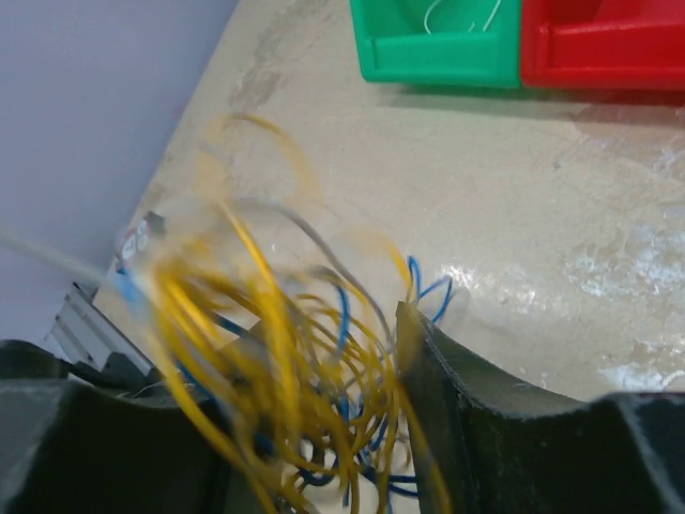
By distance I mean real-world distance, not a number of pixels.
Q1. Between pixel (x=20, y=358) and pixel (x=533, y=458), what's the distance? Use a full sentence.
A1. The distance separating pixel (x=20, y=358) and pixel (x=533, y=458) is roughly 13.4 inches.

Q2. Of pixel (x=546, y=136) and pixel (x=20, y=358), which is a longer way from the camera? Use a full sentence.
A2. Of pixel (x=546, y=136) and pixel (x=20, y=358), the camera is farther from pixel (x=20, y=358).

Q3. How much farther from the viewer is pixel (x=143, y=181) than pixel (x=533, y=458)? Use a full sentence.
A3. How much farther pixel (x=143, y=181) is than pixel (x=533, y=458) from the camera: 21.2 inches.

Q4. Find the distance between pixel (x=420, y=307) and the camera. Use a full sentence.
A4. Seen from the camera, pixel (x=420, y=307) lies at a depth of 9.8 inches.

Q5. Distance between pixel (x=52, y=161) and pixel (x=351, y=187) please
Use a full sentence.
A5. The distance from pixel (x=52, y=161) to pixel (x=351, y=187) is 16.5 inches.

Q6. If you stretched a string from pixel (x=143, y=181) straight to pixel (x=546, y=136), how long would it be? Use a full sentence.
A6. Between pixel (x=143, y=181) and pixel (x=546, y=136), the distance is 21.0 inches.

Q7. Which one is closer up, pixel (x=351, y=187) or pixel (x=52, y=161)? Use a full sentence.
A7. Between pixel (x=351, y=187) and pixel (x=52, y=161), the one closer to the camera is pixel (x=351, y=187).

